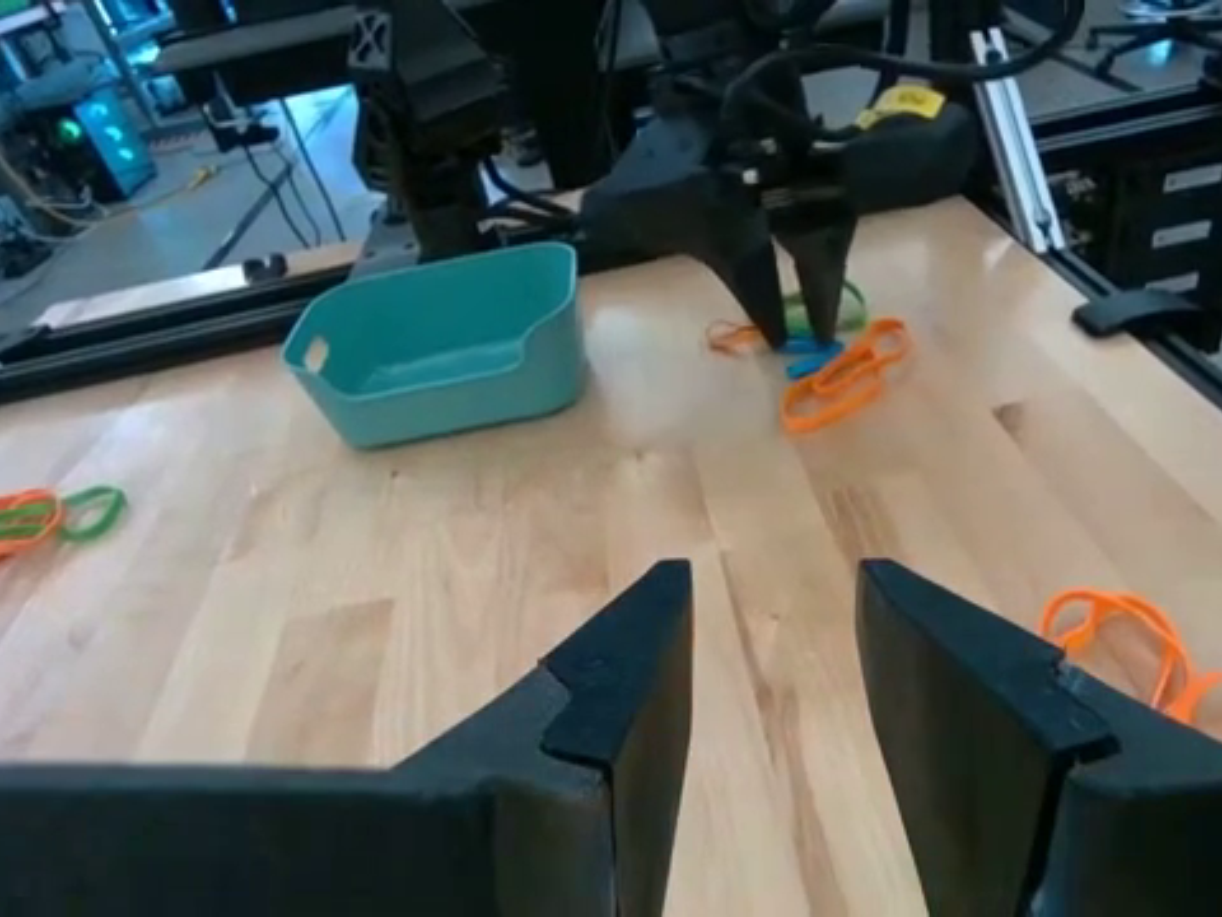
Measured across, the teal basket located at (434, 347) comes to 14.2 cm.
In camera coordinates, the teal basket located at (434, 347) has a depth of 49.8 cm.
